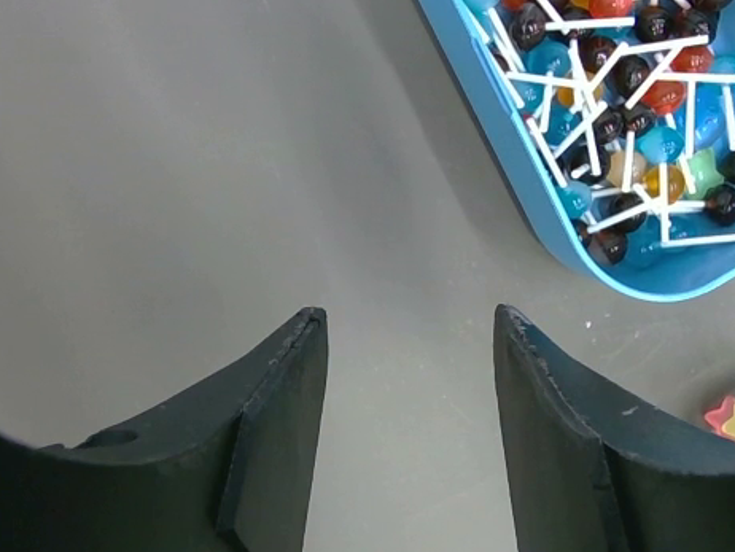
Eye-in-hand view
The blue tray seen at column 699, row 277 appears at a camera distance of 204 mm.
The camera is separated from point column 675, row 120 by 218 mm.
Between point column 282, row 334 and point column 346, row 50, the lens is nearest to point column 282, row 334.
